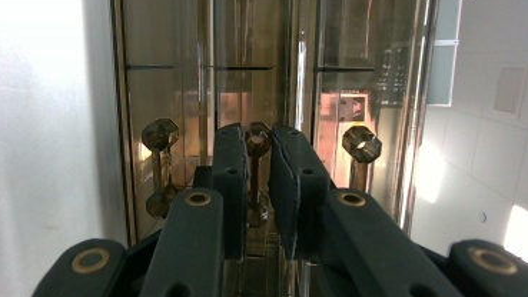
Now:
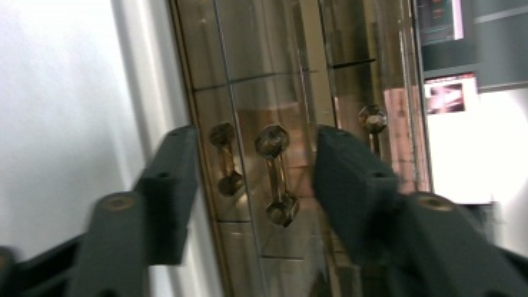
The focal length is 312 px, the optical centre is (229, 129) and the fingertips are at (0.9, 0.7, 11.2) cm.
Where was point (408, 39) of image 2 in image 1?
[417, 48]
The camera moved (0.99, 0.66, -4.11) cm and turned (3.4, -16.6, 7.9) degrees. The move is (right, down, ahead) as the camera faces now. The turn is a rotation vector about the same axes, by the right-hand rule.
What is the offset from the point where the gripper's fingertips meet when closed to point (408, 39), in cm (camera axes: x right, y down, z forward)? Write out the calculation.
Same point in image 1: (417, 48)
Lens distortion: small
With the camera's turn undone = (417, 48) rotated by (-3.4, 16.6, -7.9) degrees = (549, 11)
Shift in x = 549 - 408 = 141 px
Pixels from centre = 549 - 229 = 320 px
Depth = (focal length * move right - pixels from centre * move ahead) / shift = (312 * 0.99 - 320 * (-4.11)) / 141 = (308.88 - (-1315.2)) / 141 = 1624.08 / 141 = 11.5 cm
Right of the camera = (x - centre x) * depth / focal length = (408 - 229) * 11.5 / 312 = 6.6 cm
Down from the camera = (y - centre y) * depth / focal length = (39 - 129) * 11.5 / 312 = -3.3 cm
From the fingertips = (right, down, depth) - fingertips = (6.6, -3.3, 11.5) - (0.9, 0.7, 11.2) = (5.7, -4.0, 0.3) cm
Between the fingers? no
